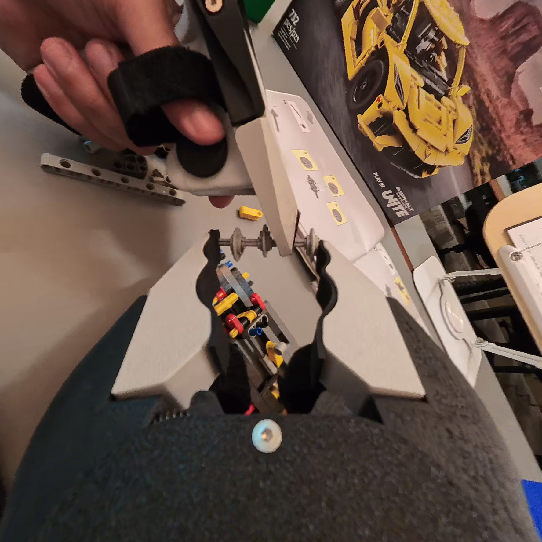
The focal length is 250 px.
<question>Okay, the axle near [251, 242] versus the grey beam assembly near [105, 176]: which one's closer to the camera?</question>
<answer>the axle</answer>
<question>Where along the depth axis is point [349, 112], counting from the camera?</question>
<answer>39.3 cm</answer>
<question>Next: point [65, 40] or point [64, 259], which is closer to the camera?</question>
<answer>point [65, 40]</answer>
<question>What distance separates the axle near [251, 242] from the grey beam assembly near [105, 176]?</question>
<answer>11.5 cm</answer>
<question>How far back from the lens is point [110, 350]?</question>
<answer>7.2 cm</answer>
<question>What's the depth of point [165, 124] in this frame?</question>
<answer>11.1 cm</answer>
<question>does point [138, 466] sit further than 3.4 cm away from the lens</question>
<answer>yep</answer>
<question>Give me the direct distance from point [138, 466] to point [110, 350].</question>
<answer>3.6 cm</answer>
